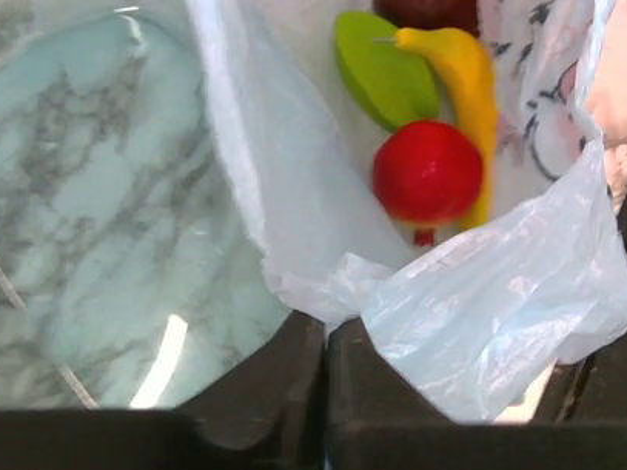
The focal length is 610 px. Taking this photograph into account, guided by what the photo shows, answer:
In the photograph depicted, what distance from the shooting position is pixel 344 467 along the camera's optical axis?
0.103 ft

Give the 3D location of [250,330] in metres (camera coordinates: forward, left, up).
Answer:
(0.426, 0.044, -0.067)

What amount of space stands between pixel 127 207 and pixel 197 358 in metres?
0.115

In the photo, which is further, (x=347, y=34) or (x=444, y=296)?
(x=347, y=34)

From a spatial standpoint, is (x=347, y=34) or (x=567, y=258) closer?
(x=567, y=258)

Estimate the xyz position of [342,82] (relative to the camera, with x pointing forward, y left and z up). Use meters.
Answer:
(0.451, -0.022, 0.114)

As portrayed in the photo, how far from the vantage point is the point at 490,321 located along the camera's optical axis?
0.159m

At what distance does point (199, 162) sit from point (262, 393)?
0.364 metres

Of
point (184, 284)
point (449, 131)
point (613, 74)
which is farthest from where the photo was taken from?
point (613, 74)

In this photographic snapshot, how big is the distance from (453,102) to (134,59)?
22.8cm

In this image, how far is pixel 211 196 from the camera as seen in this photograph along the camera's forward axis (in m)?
0.434

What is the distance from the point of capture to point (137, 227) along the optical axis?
0.425 meters

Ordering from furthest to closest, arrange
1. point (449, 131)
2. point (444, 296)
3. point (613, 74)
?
point (613, 74), point (449, 131), point (444, 296)

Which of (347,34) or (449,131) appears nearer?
(449,131)

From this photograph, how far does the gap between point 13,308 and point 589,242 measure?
1.207 ft

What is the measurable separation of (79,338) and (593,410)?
1.254 ft

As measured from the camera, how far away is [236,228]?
0.434 meters

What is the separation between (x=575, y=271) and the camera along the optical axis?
17.2 cm

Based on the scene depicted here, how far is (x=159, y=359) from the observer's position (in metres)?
0.416

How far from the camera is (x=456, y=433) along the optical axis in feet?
0.104

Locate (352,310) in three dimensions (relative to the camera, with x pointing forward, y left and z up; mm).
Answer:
(131, -9, -16)

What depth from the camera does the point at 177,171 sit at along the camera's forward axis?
0.433 metres

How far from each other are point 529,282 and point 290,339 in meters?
0.083
